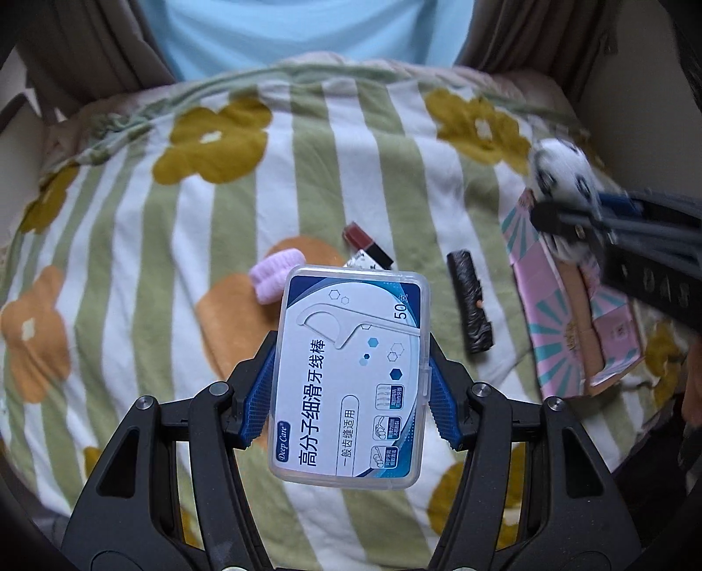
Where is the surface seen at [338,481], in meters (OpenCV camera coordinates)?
(-0.005, 0.073, 0.075)

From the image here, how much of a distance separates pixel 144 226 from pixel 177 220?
0.077 metres

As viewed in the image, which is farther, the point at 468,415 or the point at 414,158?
the point at 414,158

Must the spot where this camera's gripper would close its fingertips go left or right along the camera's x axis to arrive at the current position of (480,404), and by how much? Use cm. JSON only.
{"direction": "right", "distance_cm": 3.9}

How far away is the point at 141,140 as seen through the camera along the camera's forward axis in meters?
0.485

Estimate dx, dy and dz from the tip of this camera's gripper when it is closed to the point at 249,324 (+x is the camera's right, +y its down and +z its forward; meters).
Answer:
(-0.131, 0.032, 0.200)

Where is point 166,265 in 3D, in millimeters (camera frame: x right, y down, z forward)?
(-287, -13, 352)

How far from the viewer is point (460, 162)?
0.409 m

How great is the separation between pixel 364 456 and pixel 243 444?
1.65 inches

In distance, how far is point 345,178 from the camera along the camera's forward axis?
41.4 centimetres

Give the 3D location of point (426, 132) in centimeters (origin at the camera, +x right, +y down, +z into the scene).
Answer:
(14.9, -27.7, 47.1)

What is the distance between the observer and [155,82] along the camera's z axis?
528mm

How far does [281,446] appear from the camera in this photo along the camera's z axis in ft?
0.263

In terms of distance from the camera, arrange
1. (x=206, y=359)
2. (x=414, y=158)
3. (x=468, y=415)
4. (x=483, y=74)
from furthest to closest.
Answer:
(x=483, y=74) > (x=414, y=158) > (x=206, y=359) > (x=468, y=415)

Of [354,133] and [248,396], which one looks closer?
[248,396]

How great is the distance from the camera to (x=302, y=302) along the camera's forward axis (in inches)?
3.96

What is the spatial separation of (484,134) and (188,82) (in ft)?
2.694

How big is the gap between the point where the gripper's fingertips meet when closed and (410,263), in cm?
26.7

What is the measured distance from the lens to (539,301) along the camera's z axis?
0.337 meters

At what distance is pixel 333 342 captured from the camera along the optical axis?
0.095 meters

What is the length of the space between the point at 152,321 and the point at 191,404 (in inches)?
13.73

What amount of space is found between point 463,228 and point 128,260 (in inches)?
22.09

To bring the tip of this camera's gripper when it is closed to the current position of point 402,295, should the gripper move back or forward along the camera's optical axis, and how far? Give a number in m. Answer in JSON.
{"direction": "back", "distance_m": 0.030}

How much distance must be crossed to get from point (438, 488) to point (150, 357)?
0.411 metres

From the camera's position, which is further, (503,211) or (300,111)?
(300,111)

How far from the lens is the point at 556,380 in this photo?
285 millimetres

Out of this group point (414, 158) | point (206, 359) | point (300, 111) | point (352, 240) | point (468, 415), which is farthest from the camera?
point (300, 111)
